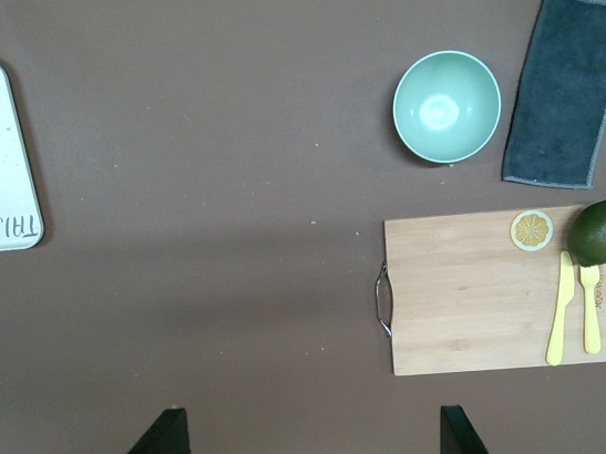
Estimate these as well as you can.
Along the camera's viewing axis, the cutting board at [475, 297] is 0.621 metres out.
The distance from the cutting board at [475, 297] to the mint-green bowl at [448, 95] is 0.282 metres.
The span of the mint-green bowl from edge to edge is 0.132 metres.
